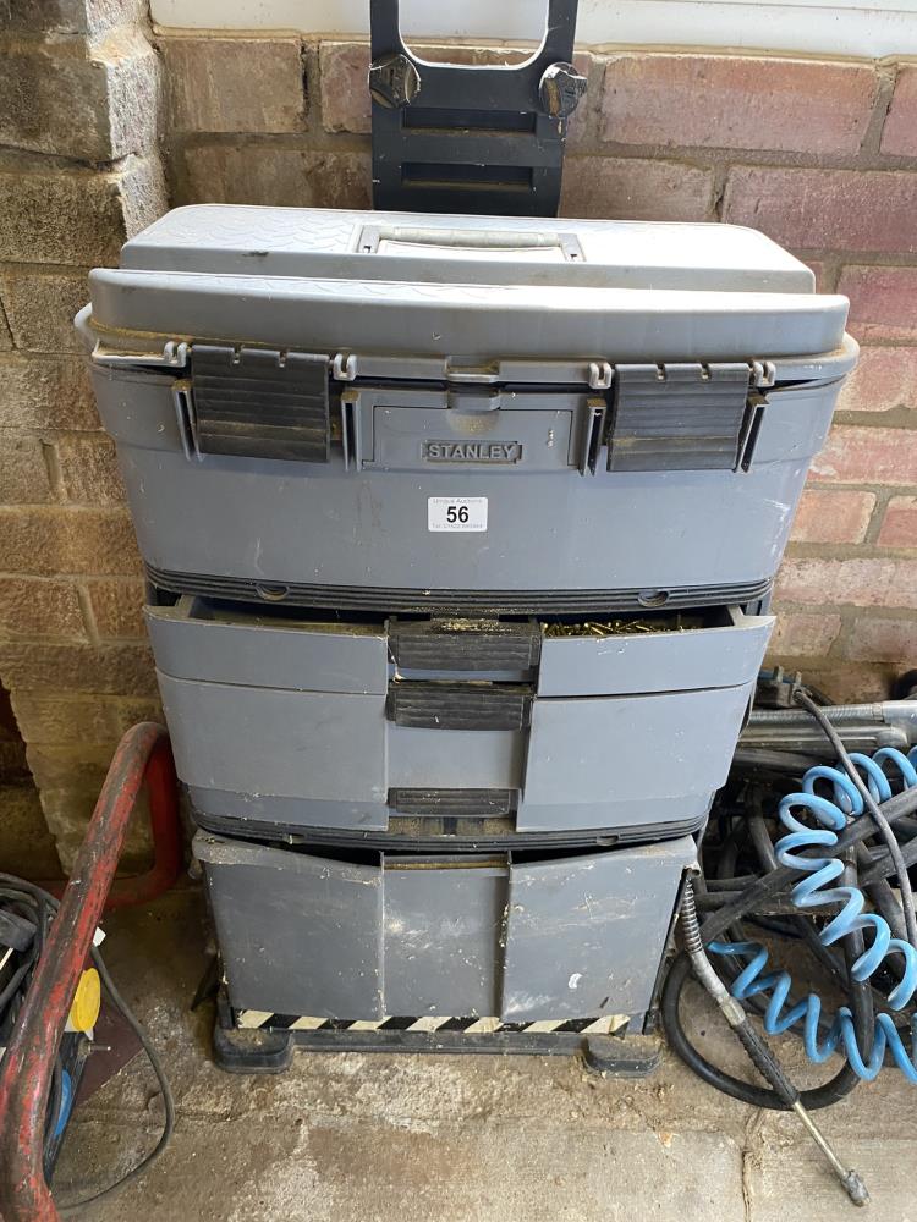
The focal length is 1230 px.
the stanley toolbox located at (459, 407) compared to the red brick located at (736, 102), nearer	The stanley toolbox
the plastic toolbox lid located at (464, 284) / the toolbox latch located at (681, 417) distance	17.1 cm
sensor-to-stacked gray toolbox located at (457, 584) distance	86.6 cm
Euclidean distance the red brick located at (736, 102) to the stanley toolbox located at (459, 407)	43.3 cm
the surface at (258, 666) or the surface at (60, 647) nearer camera	The surface at (258, 666)
